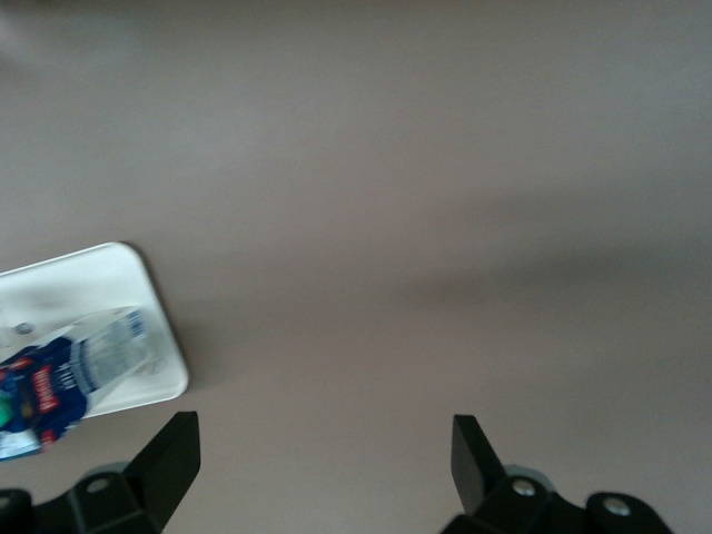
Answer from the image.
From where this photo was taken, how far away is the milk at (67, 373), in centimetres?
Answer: 41.9 centimetres.
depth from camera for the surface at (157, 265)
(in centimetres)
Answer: 53.3 centimetres.
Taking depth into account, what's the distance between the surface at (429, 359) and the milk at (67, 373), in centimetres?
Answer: 39.2 centimetres.
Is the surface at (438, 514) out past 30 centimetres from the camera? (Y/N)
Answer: Y.
